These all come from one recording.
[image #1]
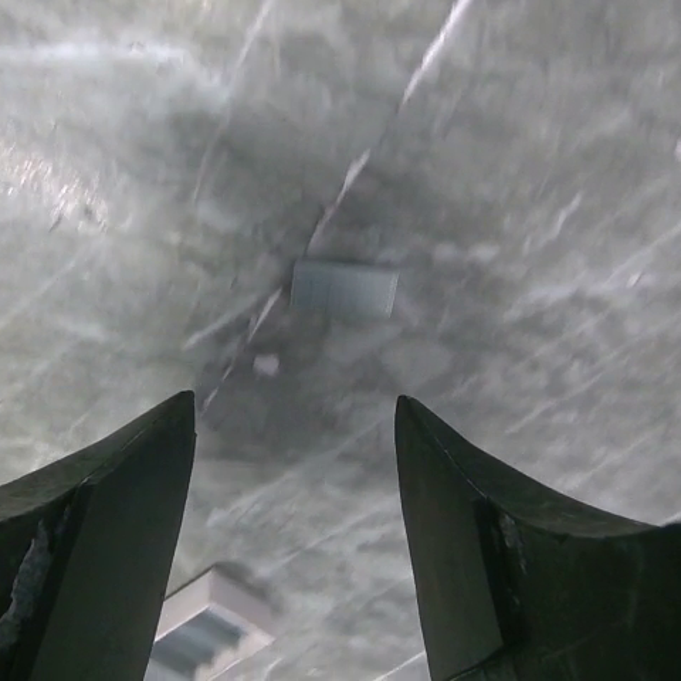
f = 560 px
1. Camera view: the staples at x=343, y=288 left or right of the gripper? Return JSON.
{"estimate": "right"}
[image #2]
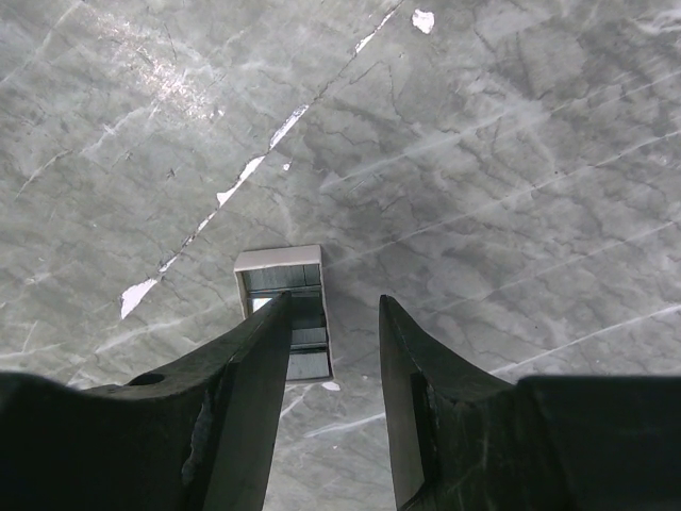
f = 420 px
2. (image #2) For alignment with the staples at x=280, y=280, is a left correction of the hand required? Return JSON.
{"estimate": true}
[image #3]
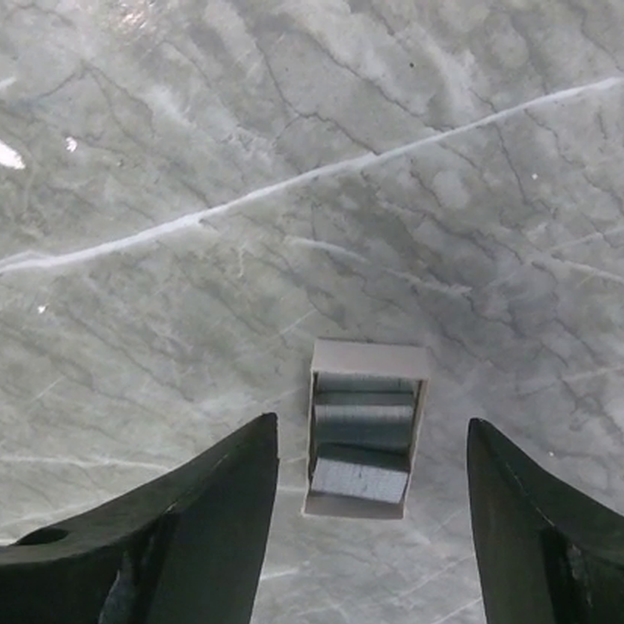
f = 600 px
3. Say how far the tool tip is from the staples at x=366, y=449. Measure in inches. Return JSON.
{"estimate_in": 0.8}
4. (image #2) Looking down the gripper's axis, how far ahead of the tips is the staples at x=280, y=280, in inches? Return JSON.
{"estimate_in": 0.3}
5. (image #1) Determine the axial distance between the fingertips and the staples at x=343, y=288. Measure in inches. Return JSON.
{"estimate_in": 0.9}
